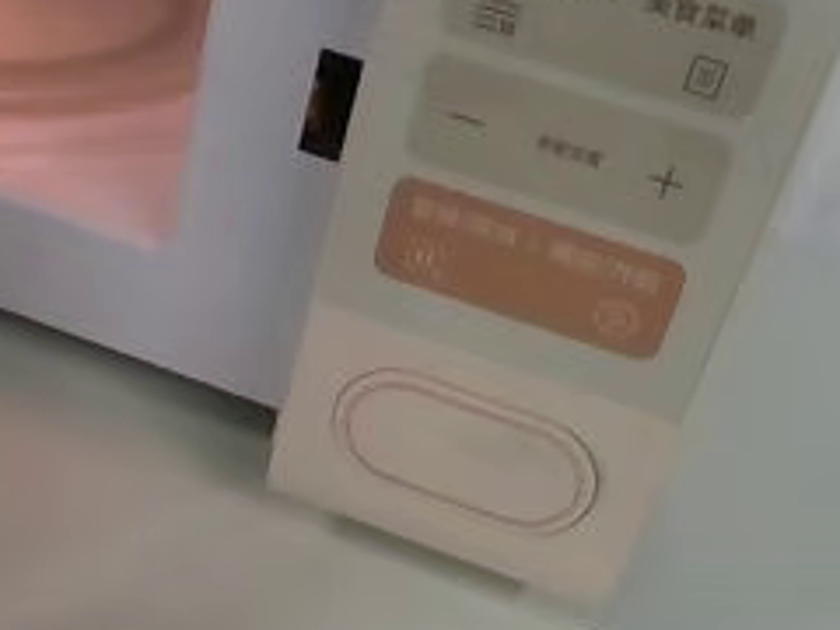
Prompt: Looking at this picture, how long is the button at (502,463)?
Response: Roughly 58 mm.

